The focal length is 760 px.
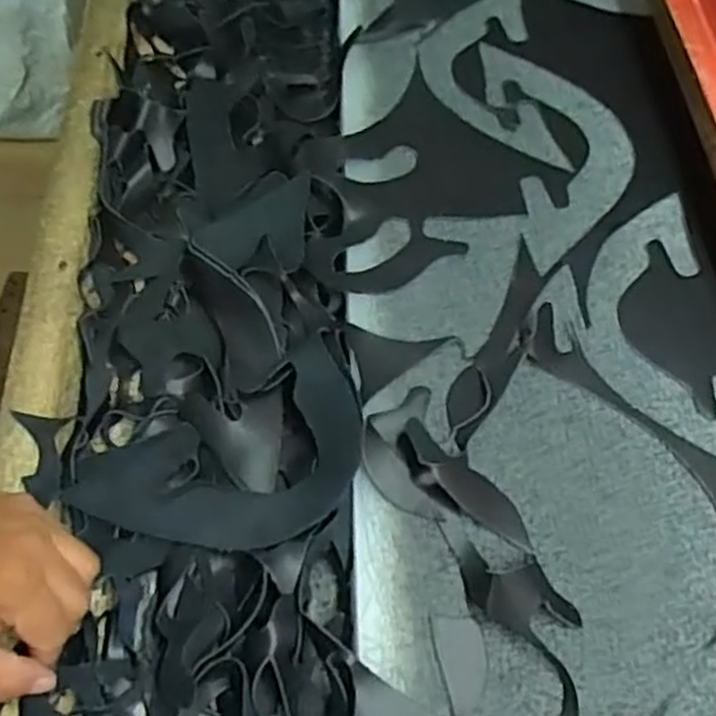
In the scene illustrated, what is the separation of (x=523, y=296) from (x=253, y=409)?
0.733 feet

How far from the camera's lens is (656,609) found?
1.579 ft

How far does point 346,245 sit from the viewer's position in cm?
59.8

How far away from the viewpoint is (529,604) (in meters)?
0.45

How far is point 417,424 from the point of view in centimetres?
51.6

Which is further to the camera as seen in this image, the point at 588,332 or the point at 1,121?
the point at 1,121

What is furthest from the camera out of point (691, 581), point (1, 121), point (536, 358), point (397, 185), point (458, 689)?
point (1, 121)

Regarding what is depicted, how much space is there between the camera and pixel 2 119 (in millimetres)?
1646

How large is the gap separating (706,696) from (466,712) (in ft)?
0.47

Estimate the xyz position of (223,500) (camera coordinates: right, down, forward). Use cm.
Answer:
(-8.8, 9.3, 49.9)

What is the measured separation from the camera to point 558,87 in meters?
0.71

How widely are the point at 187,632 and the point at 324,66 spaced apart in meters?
0.54

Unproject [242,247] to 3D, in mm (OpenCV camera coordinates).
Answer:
(-91, -87, 595)

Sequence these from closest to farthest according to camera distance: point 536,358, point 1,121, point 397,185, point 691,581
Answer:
1. point 691,581
2. point 536,358
3. point 397,185
4. point 1,121

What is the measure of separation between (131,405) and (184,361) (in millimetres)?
49

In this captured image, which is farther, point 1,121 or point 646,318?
point 1,121

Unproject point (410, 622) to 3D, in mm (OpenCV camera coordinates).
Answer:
(32, 159, 462)

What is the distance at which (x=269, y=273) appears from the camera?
578 mm

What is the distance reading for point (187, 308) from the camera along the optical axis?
562 millimetres

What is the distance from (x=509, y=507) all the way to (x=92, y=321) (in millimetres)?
316

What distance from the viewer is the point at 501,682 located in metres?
0.45

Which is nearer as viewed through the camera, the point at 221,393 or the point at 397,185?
the point at 221,393

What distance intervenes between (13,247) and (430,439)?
4.809 feet
